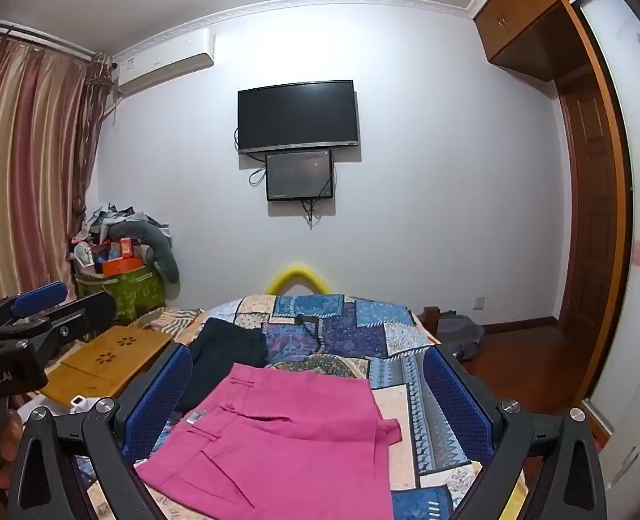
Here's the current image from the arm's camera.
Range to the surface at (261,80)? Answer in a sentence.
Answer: The camera sees the surface at (261,80) at a depth of 60.1 inches.
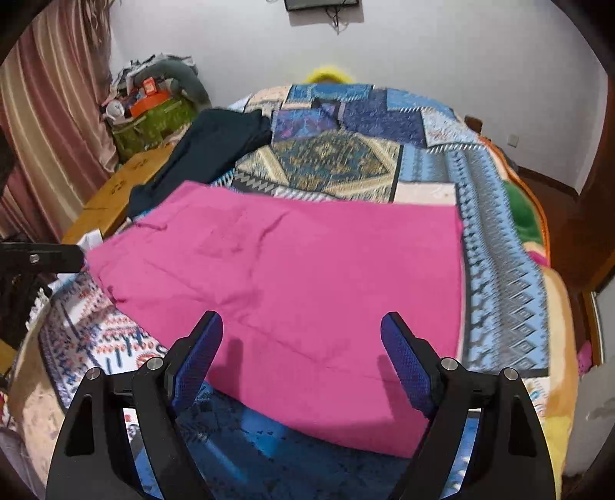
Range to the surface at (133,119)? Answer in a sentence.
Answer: The camera sees the surface at (133,119) at a depth of 42.7 inches.
